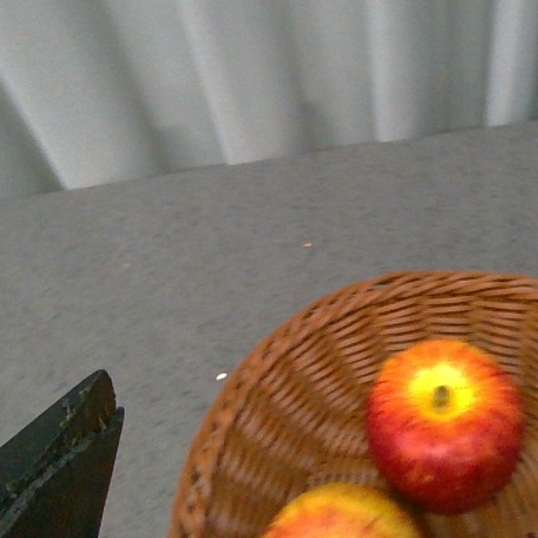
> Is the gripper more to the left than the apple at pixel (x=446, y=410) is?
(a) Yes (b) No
a
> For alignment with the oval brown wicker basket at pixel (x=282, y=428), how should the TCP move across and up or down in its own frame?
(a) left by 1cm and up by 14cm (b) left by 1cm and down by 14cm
b
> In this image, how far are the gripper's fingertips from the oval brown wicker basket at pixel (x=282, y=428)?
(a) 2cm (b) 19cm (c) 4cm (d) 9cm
b
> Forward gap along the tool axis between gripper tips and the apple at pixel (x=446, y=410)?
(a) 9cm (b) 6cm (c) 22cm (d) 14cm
a
